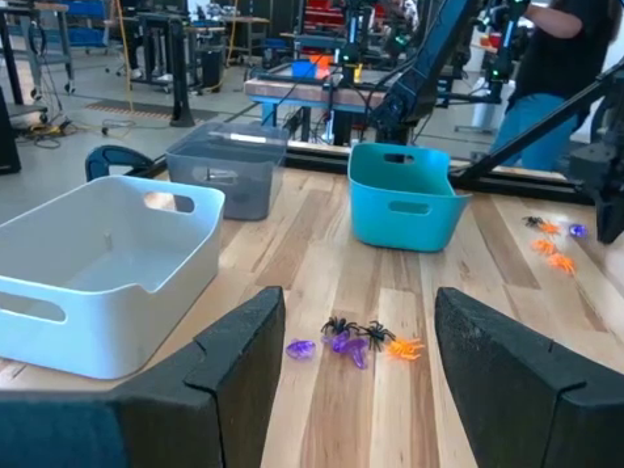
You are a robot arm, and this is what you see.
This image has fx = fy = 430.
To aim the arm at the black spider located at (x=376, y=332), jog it 1.3 inches to the right and 5.9 inches down.
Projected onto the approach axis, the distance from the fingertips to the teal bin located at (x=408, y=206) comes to 14.5 inches.
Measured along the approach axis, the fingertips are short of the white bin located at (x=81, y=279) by 10.6 inches.
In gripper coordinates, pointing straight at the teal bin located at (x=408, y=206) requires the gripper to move down.
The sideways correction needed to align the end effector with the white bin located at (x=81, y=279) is 9.7 inches to the left.
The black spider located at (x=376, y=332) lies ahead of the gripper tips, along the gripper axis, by 8.8 inches.
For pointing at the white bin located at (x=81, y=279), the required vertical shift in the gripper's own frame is down.
